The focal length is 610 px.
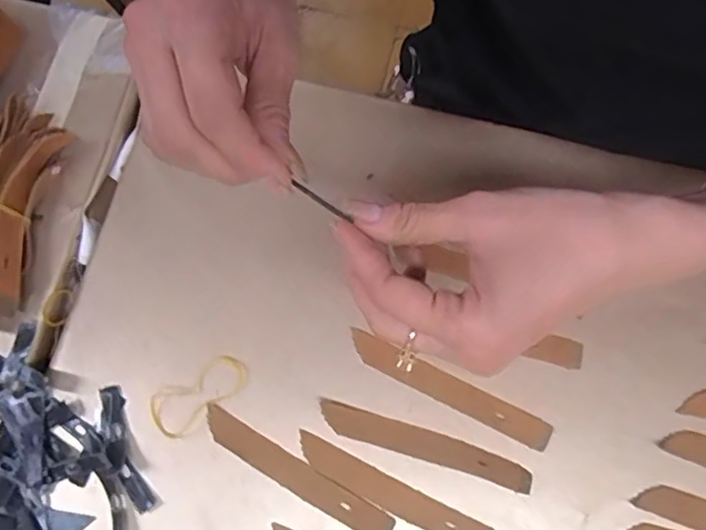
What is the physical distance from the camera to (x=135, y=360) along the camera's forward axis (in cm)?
37.3

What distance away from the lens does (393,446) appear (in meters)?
0.357

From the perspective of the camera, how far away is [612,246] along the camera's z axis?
0.237 m

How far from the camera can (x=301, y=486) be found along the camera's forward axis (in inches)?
13.79

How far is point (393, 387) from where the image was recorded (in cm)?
36.7

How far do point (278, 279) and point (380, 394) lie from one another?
94mm

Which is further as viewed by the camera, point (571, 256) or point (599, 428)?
point (599, 428)

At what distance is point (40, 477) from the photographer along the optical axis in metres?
0.349

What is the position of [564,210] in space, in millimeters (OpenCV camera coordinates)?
(82, -21, 238)

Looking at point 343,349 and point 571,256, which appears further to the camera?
point 343,349

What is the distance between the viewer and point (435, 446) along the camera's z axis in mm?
357

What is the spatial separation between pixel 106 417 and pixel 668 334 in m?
0.338

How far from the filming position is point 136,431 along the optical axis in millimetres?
359

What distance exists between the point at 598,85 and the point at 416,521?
25.5cm

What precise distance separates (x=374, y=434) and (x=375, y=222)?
0.511 feet

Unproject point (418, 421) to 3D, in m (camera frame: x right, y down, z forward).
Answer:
(0.039, 0.092, 0.362)

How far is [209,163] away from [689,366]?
0.990 feet

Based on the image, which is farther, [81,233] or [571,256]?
[81,233]

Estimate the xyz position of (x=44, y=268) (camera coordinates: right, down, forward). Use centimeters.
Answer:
(-19.4, 0.2, 38.7)

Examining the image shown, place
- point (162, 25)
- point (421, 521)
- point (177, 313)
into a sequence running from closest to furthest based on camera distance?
1. point (162, 25)
2. point (421, 521)
3. point (177, 313)

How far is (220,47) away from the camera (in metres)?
0.219

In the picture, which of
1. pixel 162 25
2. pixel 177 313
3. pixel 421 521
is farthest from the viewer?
pixel 177 313

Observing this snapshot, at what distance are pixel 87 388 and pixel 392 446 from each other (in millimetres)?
184
